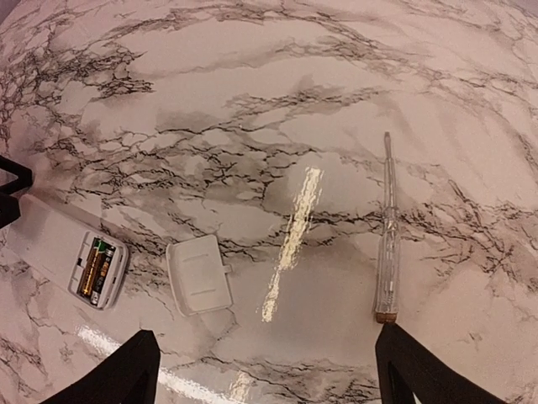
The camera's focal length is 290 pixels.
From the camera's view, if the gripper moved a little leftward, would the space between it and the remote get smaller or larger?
smaller
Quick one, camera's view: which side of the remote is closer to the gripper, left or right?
right
